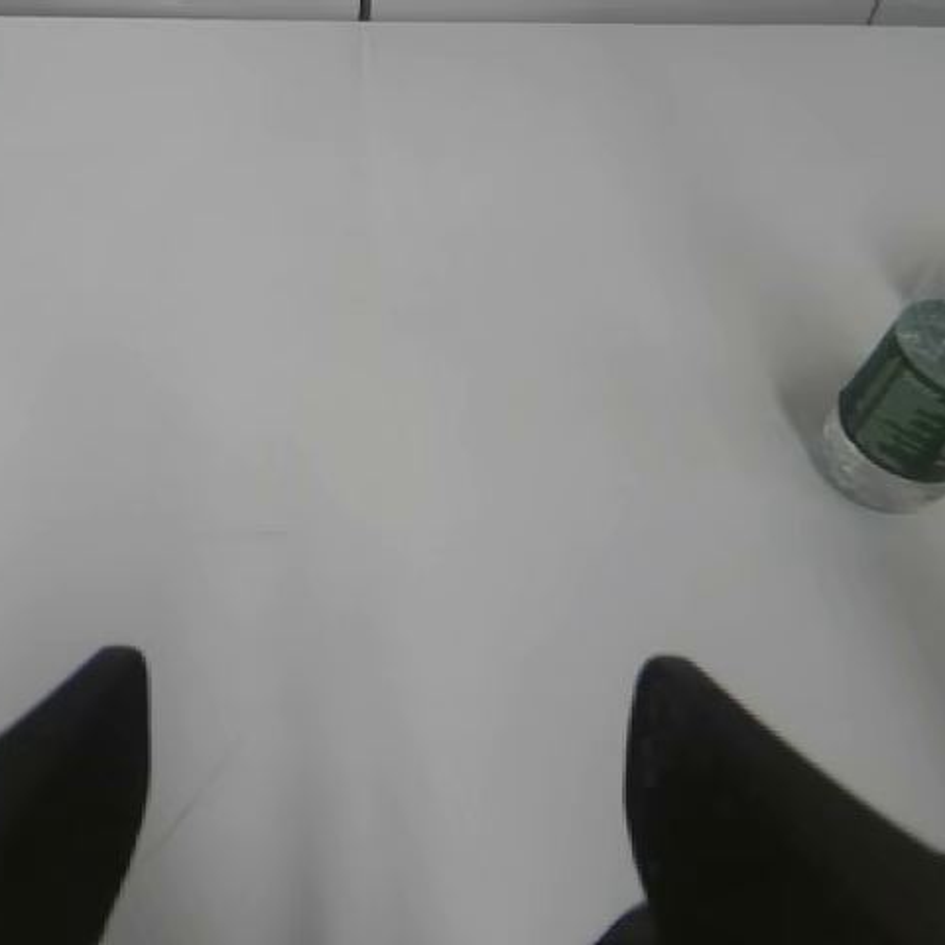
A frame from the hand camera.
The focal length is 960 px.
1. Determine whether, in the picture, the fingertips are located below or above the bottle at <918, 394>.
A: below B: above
A
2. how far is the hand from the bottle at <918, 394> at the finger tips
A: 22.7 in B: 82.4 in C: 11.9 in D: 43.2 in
C
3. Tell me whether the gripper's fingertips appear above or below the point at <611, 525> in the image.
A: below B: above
A
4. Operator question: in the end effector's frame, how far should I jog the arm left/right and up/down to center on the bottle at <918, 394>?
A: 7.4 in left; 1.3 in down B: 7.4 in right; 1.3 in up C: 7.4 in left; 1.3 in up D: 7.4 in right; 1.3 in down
D
